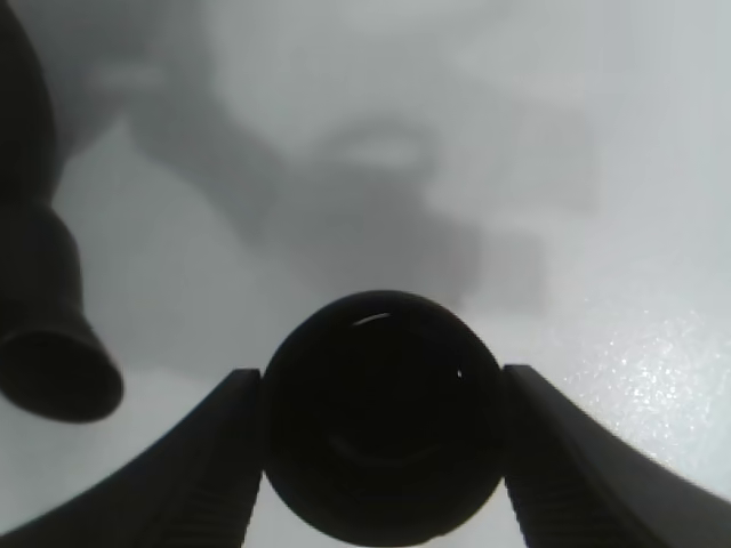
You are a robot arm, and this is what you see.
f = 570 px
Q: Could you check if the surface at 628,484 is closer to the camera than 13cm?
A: yes
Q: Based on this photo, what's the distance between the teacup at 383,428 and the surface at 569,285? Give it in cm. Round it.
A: ~7cm
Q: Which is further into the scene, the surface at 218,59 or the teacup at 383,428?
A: the surface at 218,59
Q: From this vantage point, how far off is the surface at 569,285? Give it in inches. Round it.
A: ~7in
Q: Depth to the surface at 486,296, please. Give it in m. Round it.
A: ~0.18m
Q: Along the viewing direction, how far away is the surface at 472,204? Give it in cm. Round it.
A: ~17cm
